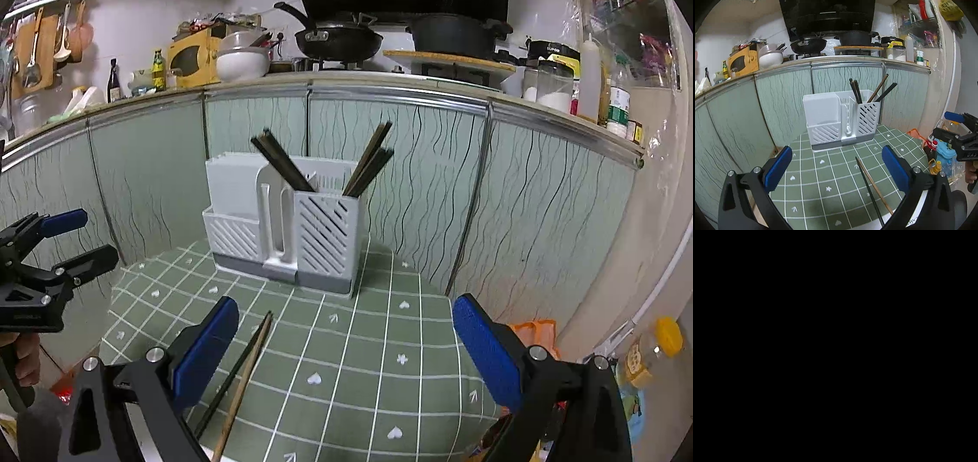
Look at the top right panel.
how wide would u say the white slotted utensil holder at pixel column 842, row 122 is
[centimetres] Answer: roughly 24.7 centimetres
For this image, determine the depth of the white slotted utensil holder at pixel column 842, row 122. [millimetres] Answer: roughly 342 millimetres
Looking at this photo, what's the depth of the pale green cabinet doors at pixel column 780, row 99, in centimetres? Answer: roughly 68.8 centimetres
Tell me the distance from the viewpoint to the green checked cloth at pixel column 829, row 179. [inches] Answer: roughly 10.7 inches
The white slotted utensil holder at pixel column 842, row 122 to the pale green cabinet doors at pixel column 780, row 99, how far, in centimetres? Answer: roughly 55.8 centimetres
